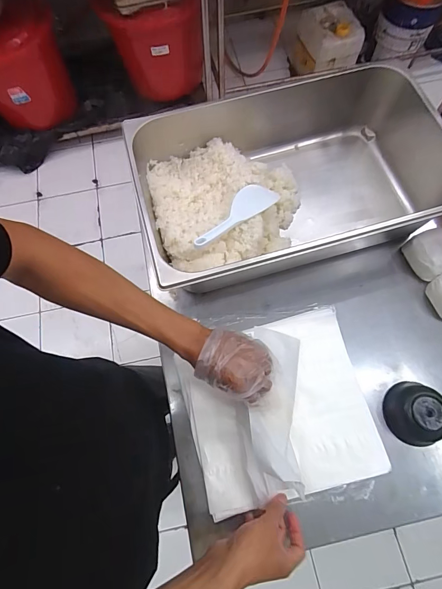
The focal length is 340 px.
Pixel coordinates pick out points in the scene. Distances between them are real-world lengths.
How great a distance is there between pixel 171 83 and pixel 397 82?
4.537 feet

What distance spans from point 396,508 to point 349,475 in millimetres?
77

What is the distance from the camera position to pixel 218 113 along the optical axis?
0.604m

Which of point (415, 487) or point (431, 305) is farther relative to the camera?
point (431, 305)

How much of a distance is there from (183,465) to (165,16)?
154.4 centimetres

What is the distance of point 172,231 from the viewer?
1.879 feet

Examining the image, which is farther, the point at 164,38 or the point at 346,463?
the point at 164,38

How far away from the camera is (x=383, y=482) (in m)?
0.531

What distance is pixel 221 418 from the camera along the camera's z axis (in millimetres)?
567

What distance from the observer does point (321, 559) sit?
1.321 m

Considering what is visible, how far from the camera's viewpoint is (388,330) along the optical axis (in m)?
0.609

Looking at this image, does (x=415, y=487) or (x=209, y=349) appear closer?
(x=209, y=349)

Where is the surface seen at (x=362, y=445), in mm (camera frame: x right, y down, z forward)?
(215, 227, 547)

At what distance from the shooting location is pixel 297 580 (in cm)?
125.1

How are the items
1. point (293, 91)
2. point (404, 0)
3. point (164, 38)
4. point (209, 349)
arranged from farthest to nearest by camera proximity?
point (404, 0), point (164, 38), point (293, 91), point (209, 349)

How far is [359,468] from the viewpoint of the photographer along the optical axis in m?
0.534

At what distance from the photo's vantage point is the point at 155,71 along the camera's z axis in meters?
1.568

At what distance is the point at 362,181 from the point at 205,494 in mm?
639

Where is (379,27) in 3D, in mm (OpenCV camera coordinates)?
(810, -1379, 1708)

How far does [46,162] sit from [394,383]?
6.052 ft

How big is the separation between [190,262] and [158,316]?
147 millimetres

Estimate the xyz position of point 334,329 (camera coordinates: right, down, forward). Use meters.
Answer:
(0.192, 0.055, 0.594)

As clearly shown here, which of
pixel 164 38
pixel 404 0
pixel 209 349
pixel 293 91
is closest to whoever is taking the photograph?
pixel 209 349
